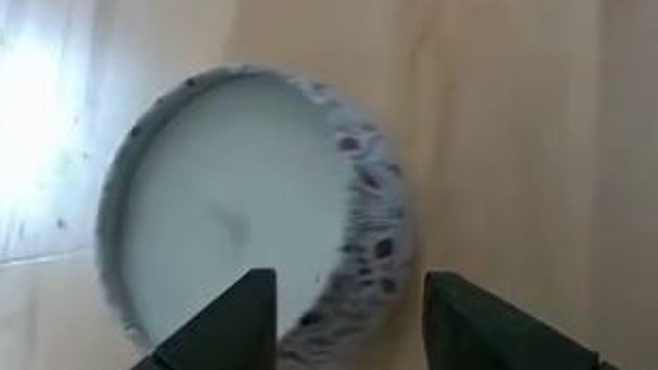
1. Tell me how far into the scene the surface at x=371, y=18 sits, measured from the camera. [cm]
16.4 cm
2. What's the as-the-crow-flies distance from the white candle tin at x=252, y=241 to the surface at x=365, y=132, in cm? It may not be in the frame, in which case answer 'not visible'.
2.9 cm
